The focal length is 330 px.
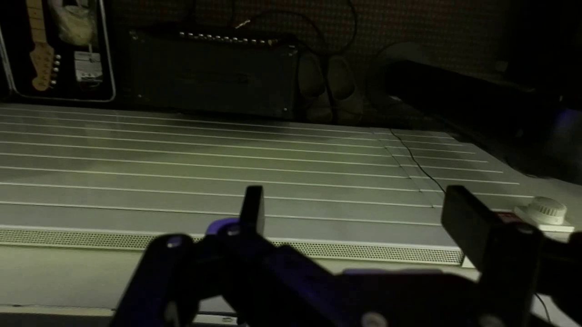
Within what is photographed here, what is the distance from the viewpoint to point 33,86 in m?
1.319

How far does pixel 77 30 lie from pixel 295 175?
3.428 feet

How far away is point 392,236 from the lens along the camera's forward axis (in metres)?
0.639

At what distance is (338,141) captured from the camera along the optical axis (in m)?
1.128

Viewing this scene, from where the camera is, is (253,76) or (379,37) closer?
(253,76)

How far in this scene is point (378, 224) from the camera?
67.2 cm

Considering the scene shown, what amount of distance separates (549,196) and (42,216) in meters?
1.134

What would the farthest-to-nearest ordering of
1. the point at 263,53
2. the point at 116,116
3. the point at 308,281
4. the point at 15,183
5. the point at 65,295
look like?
the point at 116,116 → the point at 263,53 → the point at 15,183 → the point at 65,295 → the point at 308,281

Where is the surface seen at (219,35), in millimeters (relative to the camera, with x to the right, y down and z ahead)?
(-214, -376, 969)

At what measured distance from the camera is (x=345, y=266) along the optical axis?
23.97 inches

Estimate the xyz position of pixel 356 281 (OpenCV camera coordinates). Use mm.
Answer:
(18, 32, 93)

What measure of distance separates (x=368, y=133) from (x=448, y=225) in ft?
3.643

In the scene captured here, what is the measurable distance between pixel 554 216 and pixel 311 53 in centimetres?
94.9

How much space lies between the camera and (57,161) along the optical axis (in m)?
0.831

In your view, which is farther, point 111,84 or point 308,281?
point 111,84

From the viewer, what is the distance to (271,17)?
129.8cm

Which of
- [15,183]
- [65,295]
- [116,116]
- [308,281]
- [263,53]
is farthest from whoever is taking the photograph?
[116,116]

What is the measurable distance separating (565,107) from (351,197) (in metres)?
0.421

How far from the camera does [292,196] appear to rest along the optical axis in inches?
29.45

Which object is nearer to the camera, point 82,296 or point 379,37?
point 82,296

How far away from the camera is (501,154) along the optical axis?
26.43 inches

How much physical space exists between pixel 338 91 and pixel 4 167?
3.528 feet

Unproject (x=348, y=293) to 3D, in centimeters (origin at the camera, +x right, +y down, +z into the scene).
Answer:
(1.3, 3.0, 7.7)
